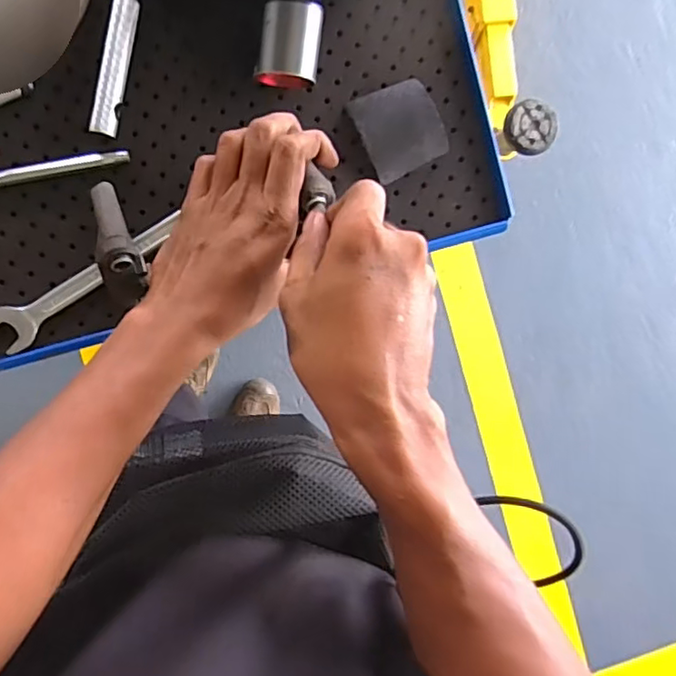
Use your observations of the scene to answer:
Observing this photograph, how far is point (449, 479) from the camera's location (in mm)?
323

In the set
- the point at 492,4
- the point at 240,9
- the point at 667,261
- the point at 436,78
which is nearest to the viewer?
the point at 240,9

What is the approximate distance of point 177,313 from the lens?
0.369 m

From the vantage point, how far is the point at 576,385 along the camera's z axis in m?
1.663

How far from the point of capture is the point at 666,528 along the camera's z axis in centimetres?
182.3

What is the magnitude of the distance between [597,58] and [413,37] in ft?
4.340

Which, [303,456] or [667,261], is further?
[667,261]

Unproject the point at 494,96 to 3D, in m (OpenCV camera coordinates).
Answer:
(0.342, -0.542, 1.401)

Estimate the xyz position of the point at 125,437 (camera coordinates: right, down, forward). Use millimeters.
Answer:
(-128, 60, 346)

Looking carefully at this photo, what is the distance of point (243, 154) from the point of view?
1.263ft

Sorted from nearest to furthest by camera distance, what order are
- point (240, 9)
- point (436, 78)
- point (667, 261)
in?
point (240, 9)
point (436, 78)
point (667, 261)

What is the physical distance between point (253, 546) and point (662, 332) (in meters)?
1.552

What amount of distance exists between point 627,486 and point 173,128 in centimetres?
174.6

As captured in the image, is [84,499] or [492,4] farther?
[492,4]

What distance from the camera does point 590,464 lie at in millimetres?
1755

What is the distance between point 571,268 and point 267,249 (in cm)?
134.5

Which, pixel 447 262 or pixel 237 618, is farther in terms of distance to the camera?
pixel 447 262

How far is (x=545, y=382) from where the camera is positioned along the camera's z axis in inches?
62.97

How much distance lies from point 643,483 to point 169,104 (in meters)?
1.773

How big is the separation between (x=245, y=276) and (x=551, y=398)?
145.0cm

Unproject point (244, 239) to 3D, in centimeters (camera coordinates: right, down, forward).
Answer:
(-6.0, -6.3, 37.5)

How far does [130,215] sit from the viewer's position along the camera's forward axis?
42.7 cm

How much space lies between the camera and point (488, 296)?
1567 mm
